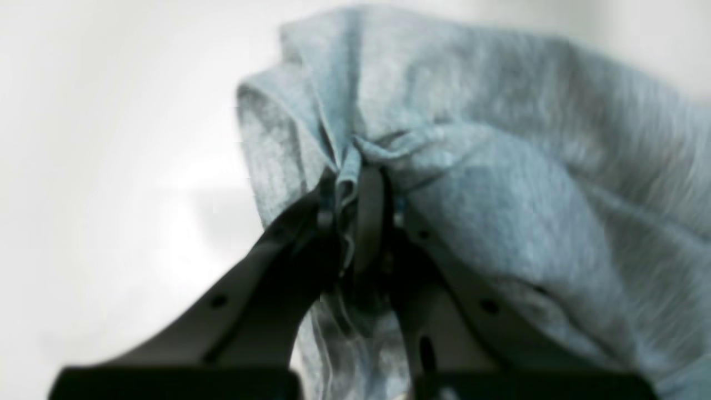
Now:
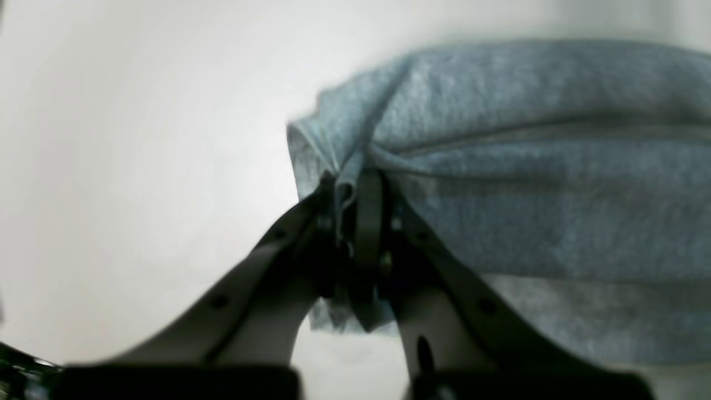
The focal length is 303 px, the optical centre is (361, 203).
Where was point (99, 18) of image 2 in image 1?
out of view
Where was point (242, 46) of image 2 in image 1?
out of view
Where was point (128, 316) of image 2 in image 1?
out of view
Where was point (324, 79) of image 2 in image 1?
out of view
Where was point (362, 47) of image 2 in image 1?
out of view
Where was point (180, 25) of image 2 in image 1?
out of view
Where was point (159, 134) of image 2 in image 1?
out of view
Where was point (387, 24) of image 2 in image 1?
out of view
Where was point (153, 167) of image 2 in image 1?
out of view
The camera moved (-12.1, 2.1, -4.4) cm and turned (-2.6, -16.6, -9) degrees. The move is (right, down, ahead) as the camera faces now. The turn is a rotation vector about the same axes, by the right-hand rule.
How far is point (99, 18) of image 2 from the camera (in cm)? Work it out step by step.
Same point in image 1: out of view, so can't triangulate
Depth by eye ≈ 17.0 cm
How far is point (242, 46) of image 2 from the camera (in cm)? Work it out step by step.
Same point in image 1: out of view, so can't triangulate
Depth by eye ≈ 15.4 cm
